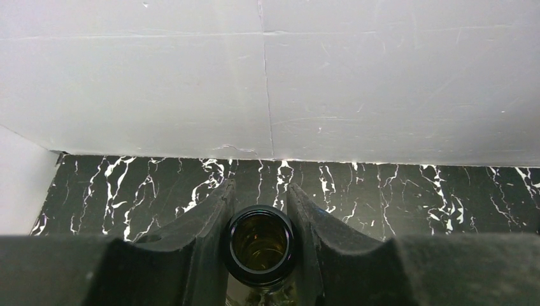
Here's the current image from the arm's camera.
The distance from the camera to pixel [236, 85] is 0.286 m.
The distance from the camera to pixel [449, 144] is 0.356 m.
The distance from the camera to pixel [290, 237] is 0.102 m.
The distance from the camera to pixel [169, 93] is 0.306 m.
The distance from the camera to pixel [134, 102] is 0.327 m.
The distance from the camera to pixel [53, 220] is 0.417 m.
